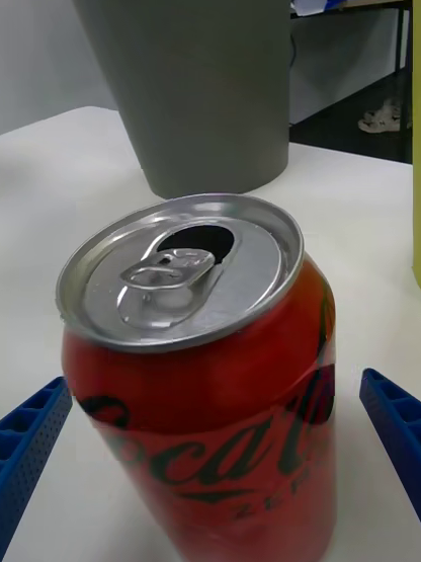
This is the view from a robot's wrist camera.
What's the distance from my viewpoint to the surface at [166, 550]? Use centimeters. 15.8
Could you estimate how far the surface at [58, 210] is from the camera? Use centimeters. 45.4
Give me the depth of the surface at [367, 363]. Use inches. 8.2
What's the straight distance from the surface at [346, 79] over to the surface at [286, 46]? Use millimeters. 2969
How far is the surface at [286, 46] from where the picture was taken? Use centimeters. 34.4
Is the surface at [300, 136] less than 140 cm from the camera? no
